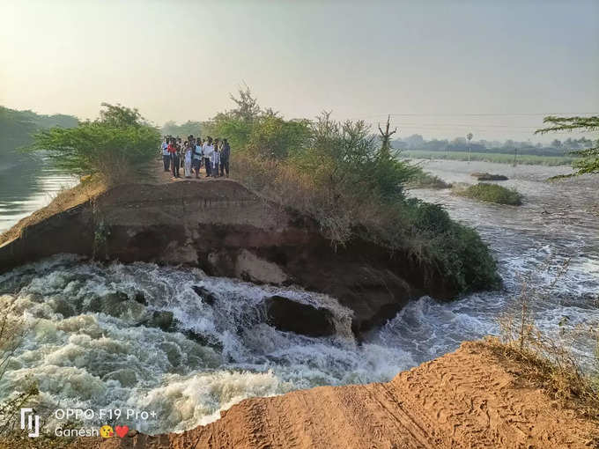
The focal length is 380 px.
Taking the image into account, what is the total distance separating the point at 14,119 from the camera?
41125mm

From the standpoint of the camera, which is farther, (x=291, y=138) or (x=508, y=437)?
(x=291, y=138)

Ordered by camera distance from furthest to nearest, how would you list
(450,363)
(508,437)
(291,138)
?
(291,138) > (450,363) > (508,437)

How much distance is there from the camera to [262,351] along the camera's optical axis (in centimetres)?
877

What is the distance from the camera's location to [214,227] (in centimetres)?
1102

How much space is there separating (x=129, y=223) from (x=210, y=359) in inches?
198

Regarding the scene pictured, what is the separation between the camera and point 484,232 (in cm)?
1950

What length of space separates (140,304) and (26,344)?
230cm

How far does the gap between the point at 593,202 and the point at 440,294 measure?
24.3 meters

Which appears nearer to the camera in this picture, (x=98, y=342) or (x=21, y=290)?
(x=98, y=342)

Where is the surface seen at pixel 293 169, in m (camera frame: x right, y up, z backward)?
(-0.19, 1.83, -12.59)

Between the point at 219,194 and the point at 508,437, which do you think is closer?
the point at 508,437

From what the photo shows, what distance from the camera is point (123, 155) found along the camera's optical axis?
37.9 feet

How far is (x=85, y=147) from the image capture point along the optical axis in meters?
11.2

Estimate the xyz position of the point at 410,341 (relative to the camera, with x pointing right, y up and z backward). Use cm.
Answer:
(283, -298, -970)

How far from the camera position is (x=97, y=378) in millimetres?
6117

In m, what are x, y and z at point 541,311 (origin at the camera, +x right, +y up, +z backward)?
(6.96, -2.50, -10.92)

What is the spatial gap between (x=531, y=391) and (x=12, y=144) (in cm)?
4744

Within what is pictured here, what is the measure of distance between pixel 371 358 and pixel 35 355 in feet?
21.7

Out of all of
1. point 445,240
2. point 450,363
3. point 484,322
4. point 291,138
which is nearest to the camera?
point 450,363

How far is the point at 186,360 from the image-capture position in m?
7.36

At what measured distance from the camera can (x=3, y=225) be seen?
1579cm

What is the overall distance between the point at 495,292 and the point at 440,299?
2.06 metres
